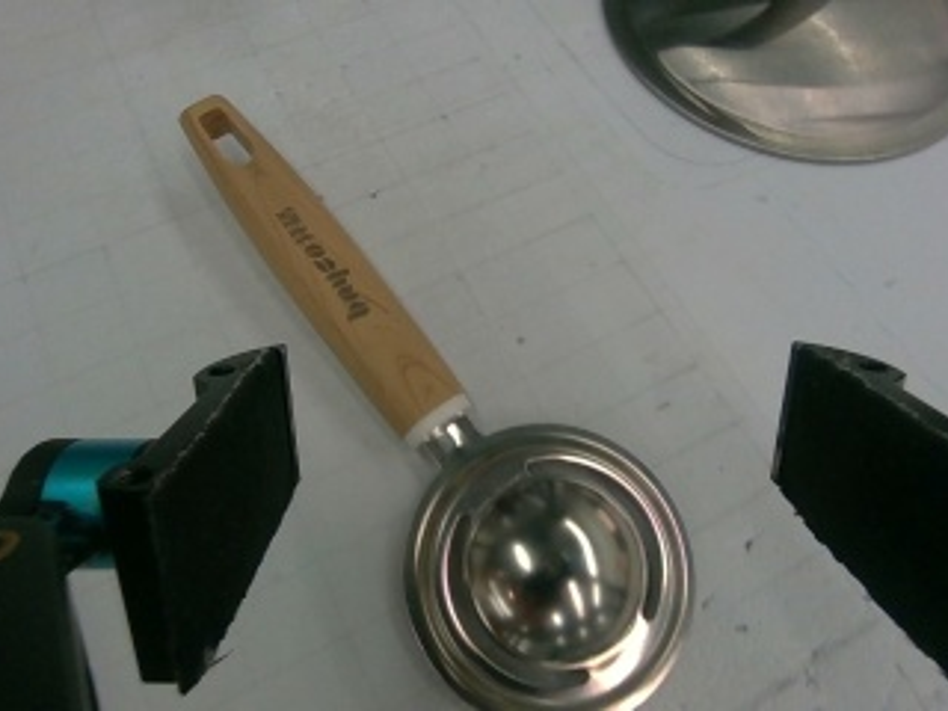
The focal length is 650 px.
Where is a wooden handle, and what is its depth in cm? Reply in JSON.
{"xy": [348, 303], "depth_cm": 16.9}
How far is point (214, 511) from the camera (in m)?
0.077
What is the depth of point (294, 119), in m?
0.222
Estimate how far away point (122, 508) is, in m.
0.064
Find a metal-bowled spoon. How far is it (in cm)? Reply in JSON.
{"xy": [549, 555], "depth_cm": 15.8}
